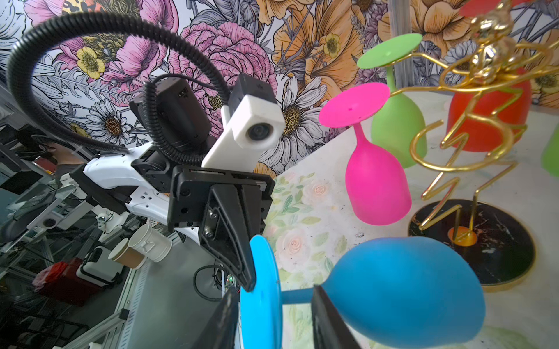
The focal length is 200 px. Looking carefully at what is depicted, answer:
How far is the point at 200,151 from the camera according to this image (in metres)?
0.232

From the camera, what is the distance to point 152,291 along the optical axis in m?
0.662

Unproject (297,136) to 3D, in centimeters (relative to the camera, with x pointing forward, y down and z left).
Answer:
(74.8, -17.3, -8.9)

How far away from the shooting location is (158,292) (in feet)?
2.126

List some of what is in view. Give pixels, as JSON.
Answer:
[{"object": "pink glass", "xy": [375, 181]}]

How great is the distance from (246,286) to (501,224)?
429mm

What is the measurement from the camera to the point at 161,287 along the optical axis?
65.6 centimetres

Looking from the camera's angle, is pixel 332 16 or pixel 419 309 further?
pixel 332 16

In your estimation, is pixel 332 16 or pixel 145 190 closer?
pixel 145 190

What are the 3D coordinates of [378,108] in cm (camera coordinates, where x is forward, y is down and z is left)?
(18.9, -6.9, -10.1)

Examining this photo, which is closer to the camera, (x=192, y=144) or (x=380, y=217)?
(x=192, y=144)

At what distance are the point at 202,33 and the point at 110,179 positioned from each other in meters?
0.420

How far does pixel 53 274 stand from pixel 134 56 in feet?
9.554

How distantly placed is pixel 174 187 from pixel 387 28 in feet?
2.685

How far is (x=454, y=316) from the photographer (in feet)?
0.422

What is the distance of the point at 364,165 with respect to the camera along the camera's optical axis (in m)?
0.249

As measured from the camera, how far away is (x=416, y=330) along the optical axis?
0.390 ft

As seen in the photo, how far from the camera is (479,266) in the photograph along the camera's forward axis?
0.297m
